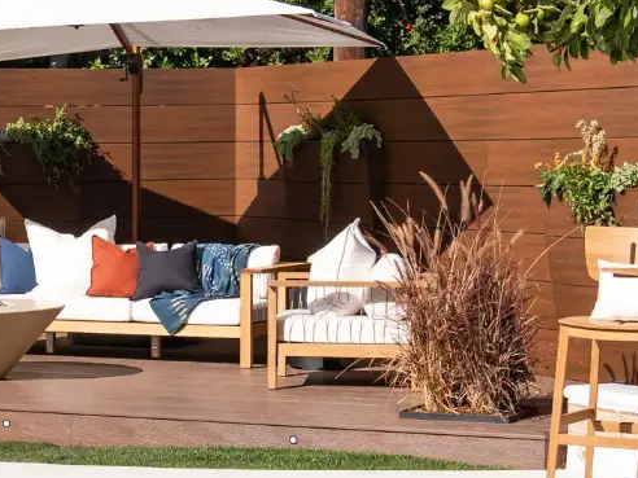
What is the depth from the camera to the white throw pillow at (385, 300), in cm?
864.8
